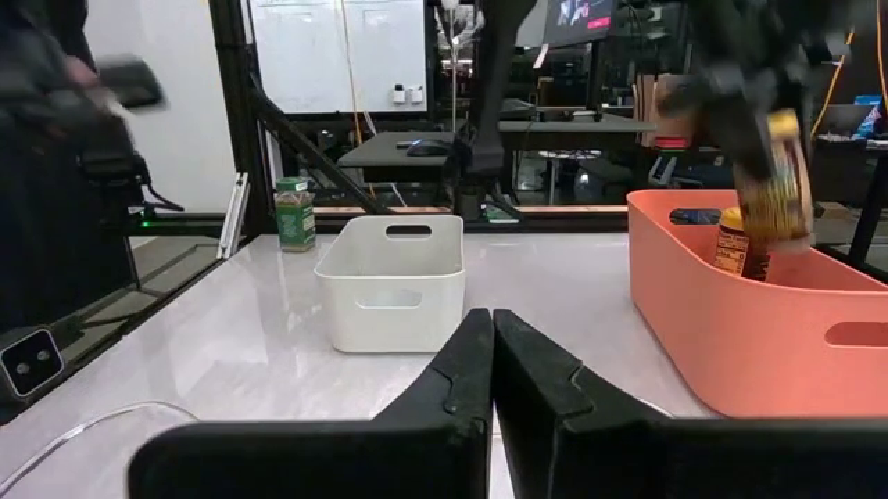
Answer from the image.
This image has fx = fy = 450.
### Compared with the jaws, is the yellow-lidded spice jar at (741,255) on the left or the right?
Right

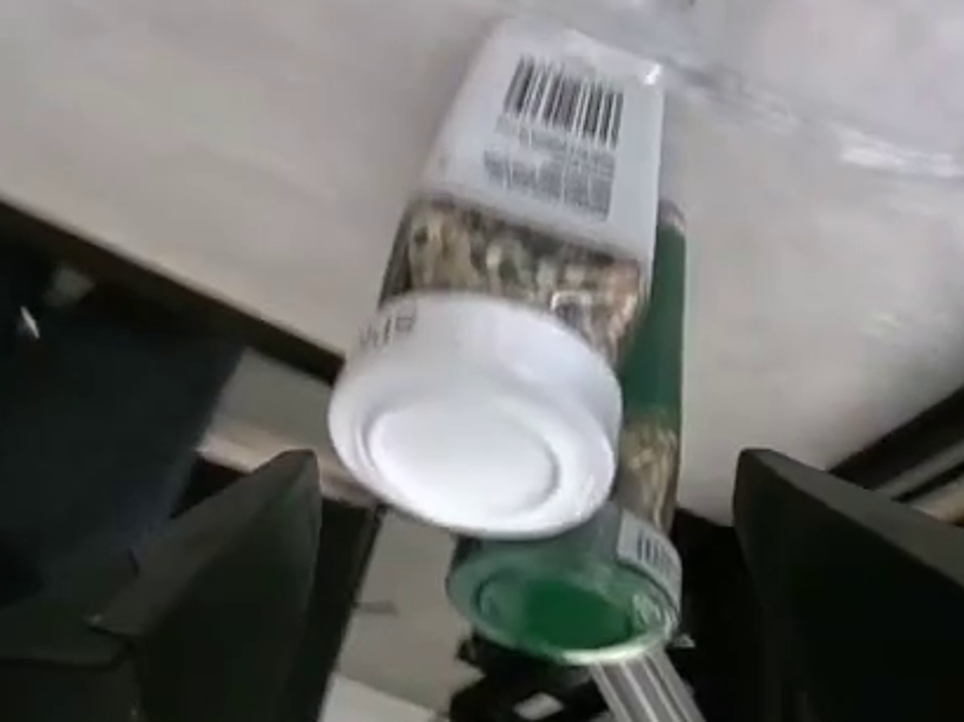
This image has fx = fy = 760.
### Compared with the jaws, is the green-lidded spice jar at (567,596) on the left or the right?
Right

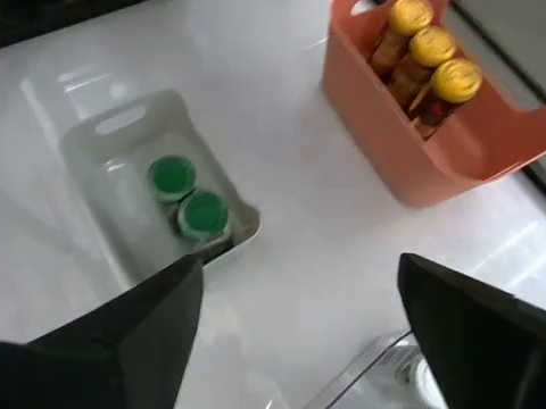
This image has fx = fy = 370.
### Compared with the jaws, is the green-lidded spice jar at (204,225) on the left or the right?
Left

